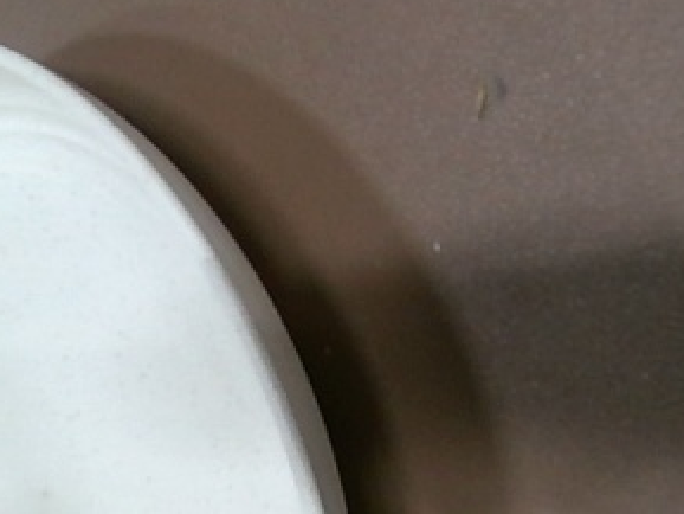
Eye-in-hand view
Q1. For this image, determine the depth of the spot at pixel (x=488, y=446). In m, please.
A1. Roughly 0.148 m

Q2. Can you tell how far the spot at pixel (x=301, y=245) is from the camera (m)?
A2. Roughly 0.168 m

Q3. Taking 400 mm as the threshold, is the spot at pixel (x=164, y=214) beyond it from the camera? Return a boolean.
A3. False

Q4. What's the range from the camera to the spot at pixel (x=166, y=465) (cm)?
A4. Roughly 19.2 cm

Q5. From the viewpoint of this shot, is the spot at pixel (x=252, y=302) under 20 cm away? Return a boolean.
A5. True

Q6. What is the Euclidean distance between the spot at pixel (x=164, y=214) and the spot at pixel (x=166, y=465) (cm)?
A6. Roughly 5.3 cm

